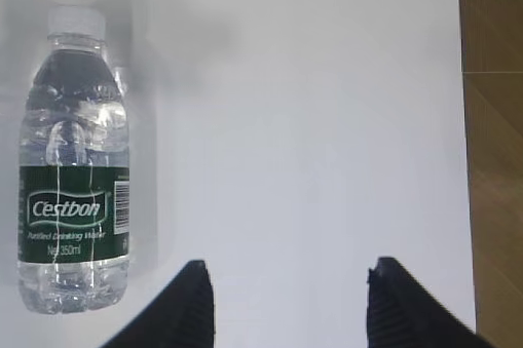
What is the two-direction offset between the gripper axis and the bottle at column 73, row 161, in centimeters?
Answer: left 11.8cm, down 4.1cm
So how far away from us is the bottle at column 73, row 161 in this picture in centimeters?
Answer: approximately 28.2cm
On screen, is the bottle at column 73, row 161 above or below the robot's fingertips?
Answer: above
